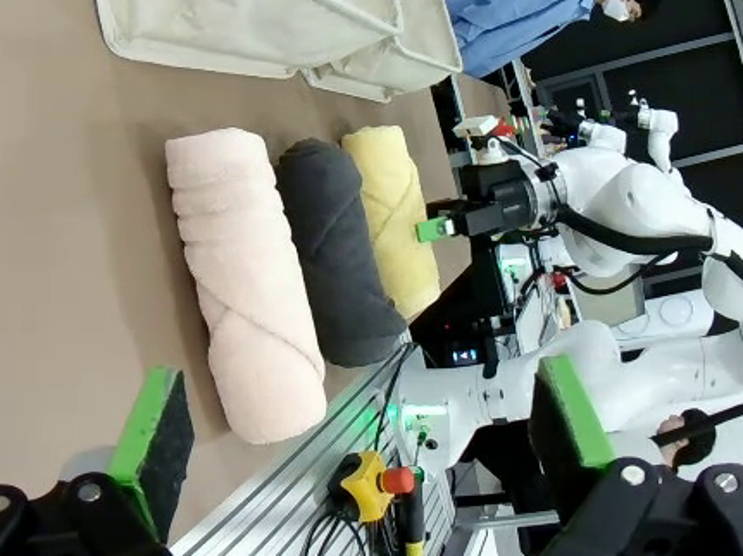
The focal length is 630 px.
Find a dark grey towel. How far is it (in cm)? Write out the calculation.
Position in the image: (359, 324)
Endpoints: (303, 142), (370, 362)
Apparent span = sqrt((370 - 303)^2 + (362 - 142)^2) = 230 px
Physical span: about 20.6 cm
Depth = focal length * physical span / apparent span = 630 * 20.6 / 230 = 56.4 cm
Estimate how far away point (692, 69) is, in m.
3.73
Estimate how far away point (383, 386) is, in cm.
103.1
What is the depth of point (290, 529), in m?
0.70
